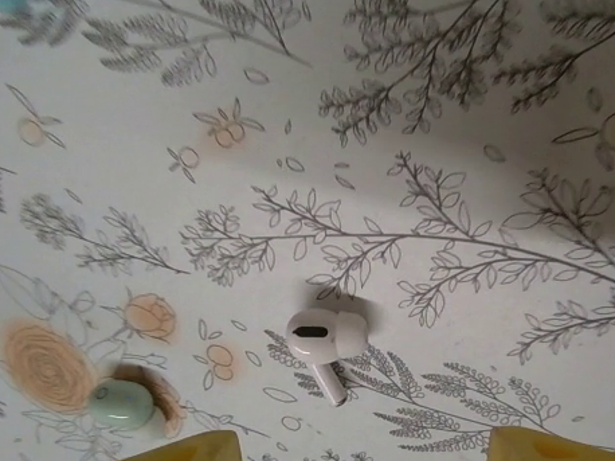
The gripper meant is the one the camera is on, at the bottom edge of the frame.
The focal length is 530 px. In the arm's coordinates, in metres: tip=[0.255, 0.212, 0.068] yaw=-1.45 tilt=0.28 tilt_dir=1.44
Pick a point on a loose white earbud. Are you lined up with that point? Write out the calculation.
Loose white earbud: pixel (325, 335)
Spot straight below the gripper: (416, 310)
Error right in the picture ~ -0.022 m
Error up in the picture ~ -0.004 m
Picture right, in the arm's axes = (cos(yaw), sin(yaw)) = (cos(-1.45), sin(-1.45)) = (0.121, -0.993)
Picture up, in the arm's axes = (-sin(yaw), cos(yaw)) = (0.993, 0.121)
Move = error right * picture right + error up * picture up = -0.022 * (0.121, -0.993) + (-0.004) * (0.993, 0.121) = (-0.007, 0.021) m
New position = tip + move = (0.255, 0.212) + (-0.007, 0.021) = (0.248, 0.233) m
Length of the move = sqrt((-0.007)**2 + 0.021**2) = 0.022 m
Lined up (within 0.02 m)? 0.022 >= 0.02, so no
